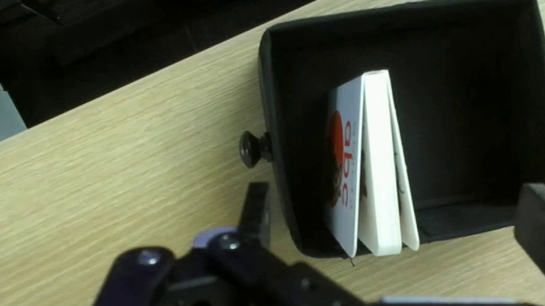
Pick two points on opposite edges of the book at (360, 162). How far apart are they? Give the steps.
Physical size ≈ 9.2 cm
Endpoints: (346, 83), (377, 255)
Size in the image = √((377 - 346)² + (255 - 83)²) = 175 px
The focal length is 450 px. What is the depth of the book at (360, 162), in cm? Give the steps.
Depth = focal length × physical size / size in the image = 450 × 9.2 / 175 = 23.7 cm
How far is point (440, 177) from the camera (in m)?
0.330
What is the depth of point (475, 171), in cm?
33.1
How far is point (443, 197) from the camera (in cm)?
32.8
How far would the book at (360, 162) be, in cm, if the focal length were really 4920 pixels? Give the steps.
Depth = focal length × physical size / size in the image = 4920 × 9.2 / 175 = 258.7 cm
